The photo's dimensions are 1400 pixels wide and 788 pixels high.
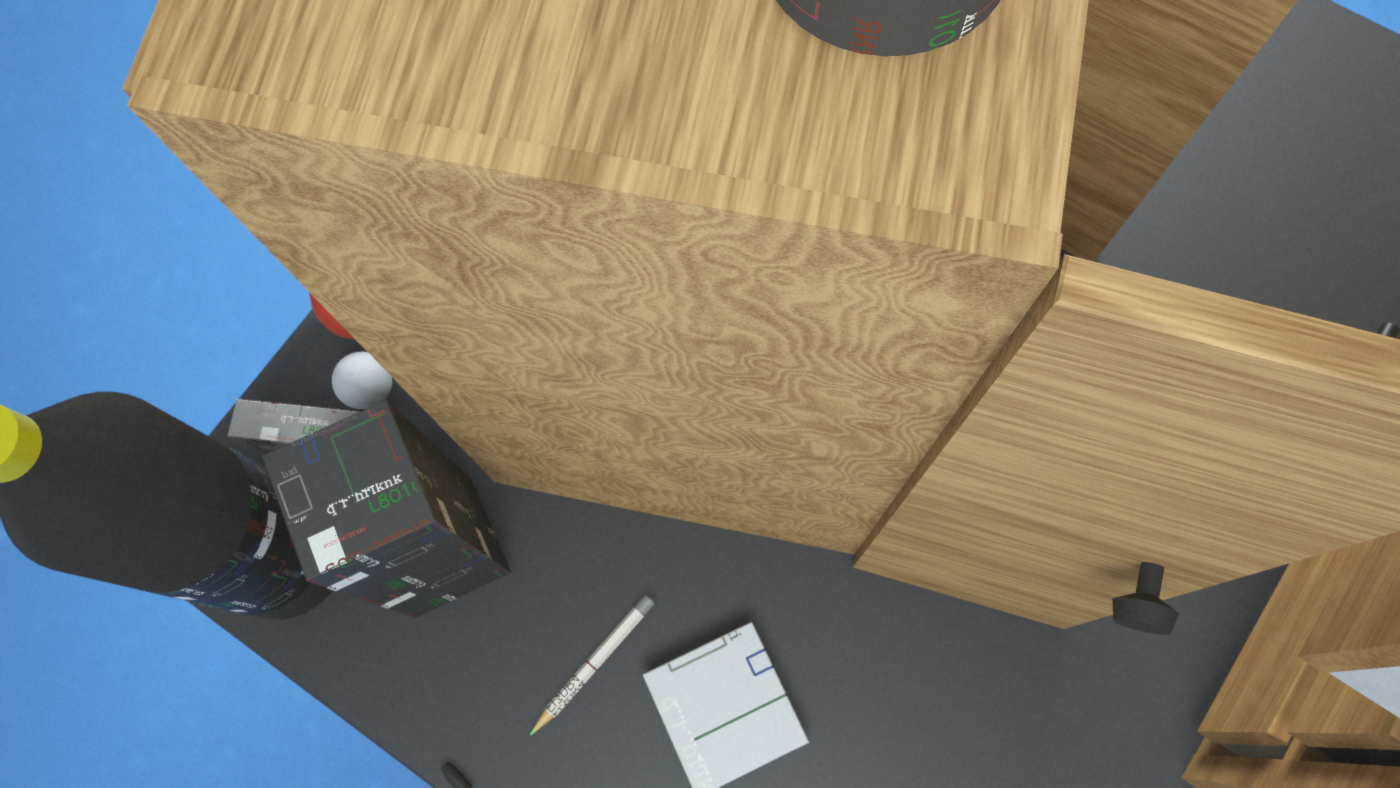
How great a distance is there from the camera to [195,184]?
1.76 m

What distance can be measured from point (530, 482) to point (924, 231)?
19.10 inches

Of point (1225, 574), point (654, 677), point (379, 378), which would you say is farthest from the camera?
point (379, 378)

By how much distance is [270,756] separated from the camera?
149.4cm

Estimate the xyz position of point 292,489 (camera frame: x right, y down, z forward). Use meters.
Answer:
(-0.206, 0.048, 0.550)

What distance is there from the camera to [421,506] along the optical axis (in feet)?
1.79

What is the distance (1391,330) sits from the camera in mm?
688

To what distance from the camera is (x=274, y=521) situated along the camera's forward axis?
61.8 centimetres

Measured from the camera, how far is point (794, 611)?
0.72 metres

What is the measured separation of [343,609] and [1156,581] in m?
0.51

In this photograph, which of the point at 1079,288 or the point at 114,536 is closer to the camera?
the point at 1079,288

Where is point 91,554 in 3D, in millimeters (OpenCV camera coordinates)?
(-277, 73, 495)

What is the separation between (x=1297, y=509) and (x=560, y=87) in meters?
0.27

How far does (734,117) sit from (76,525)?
0.37 meters

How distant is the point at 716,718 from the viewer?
2.198 feet

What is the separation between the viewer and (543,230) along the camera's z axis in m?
0.32

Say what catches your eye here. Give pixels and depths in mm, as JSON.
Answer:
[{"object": "ball", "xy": [361, 381], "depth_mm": 732}]

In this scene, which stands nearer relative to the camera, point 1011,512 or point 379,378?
point 1011,512
